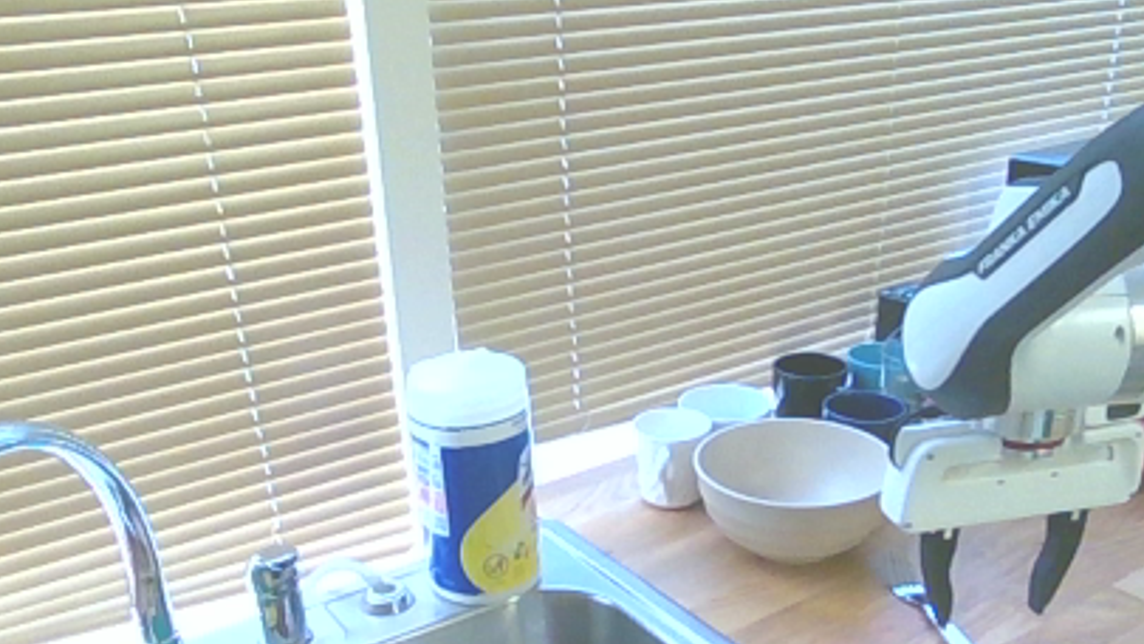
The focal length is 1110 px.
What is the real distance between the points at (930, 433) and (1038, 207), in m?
0.252
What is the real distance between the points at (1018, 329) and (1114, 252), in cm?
7.8
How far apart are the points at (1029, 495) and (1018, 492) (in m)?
0.010
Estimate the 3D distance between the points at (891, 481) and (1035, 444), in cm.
10.2
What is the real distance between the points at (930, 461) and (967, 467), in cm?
3.3
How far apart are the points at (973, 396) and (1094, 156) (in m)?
0.162
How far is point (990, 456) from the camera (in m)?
0.806
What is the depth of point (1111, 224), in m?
0.533
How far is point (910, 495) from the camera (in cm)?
80.6
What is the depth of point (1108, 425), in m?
0.795
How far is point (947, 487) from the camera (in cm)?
80.9
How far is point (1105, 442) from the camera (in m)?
0.818
